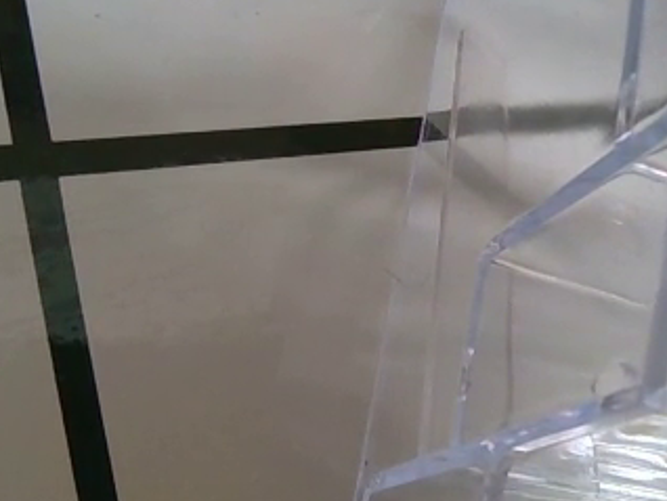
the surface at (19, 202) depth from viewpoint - 9.6cm
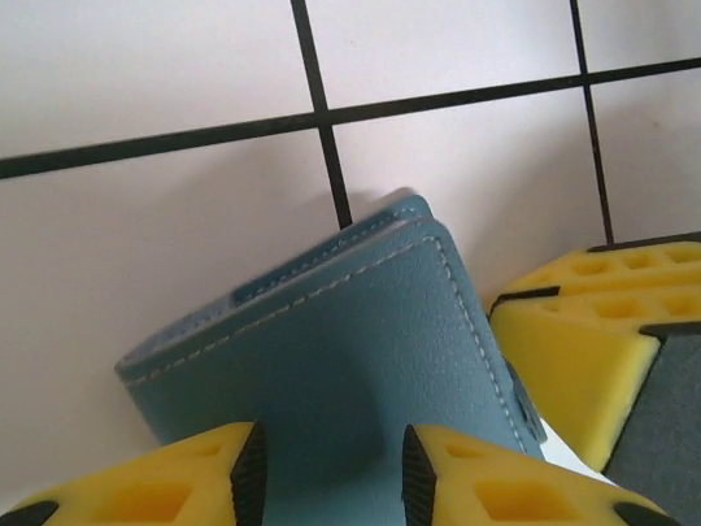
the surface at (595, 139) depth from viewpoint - 17.7cm
